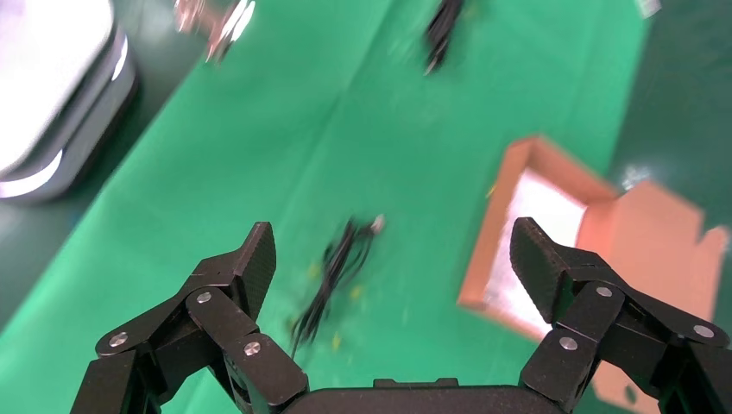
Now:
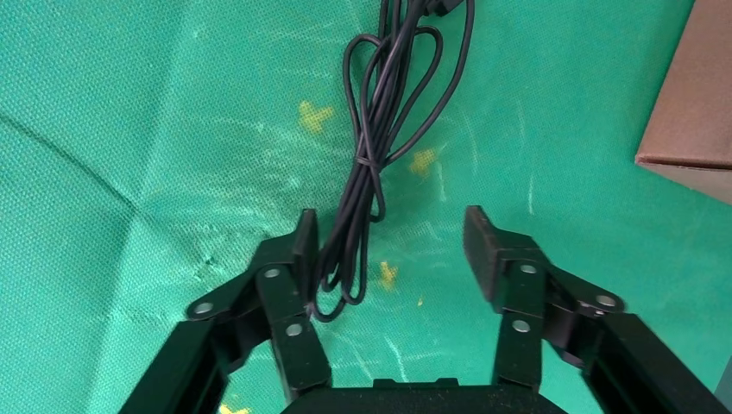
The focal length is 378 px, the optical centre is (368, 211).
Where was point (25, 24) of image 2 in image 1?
[224, 233]
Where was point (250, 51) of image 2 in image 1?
[294, 245]
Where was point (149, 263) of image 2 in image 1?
hidden
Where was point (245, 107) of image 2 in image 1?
[288, 264]
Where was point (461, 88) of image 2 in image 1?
[374, 263]
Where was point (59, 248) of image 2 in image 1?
hidden
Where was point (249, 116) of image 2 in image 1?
[289, 268]
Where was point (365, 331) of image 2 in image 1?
[324, 371]
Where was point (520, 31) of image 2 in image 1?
[400, 242]
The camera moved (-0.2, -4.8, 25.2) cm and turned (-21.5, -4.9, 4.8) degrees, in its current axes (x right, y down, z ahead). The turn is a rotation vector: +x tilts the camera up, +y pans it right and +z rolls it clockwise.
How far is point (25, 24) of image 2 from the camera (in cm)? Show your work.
In image 1: (224, 233)
Lens distortion: small
Corrected for the turn = (224, 233) rotated by (21.5, 4.9, -4.8) degrees = (251, 100)
Disparity in x = 251 - 25 = 226 px
Pixels from centre = 251 - 368 = -117 px
Depth = (focal length · move right - pixels from centre · move ahead) / disparity = (378 · (-0.2) - (-117) · 25.2) / 226 = (-75.6 - (-2948.4)) / 226 = 2872.8 / 226 = 12.7 cm
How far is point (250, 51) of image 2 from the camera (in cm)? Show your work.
In image 1: (294, 245)
Lens distortion: small
Corrected for the turn = (294, 245) rotated by (21.5, 4.9, -4.8) degrees = (323, 106)
Disparity in x = 323 - 250 = 73 px
Pixels from centre = 323 - 368 = -45 px
Depth = (focal length · move right - pixels from centre · move ahead) / disparity = (378 · (-0.2) - (-45) · 25.2) / 73 = (-75.6 - (-1134)) / 73 = 1058.4 / 73 = 14.5 cm
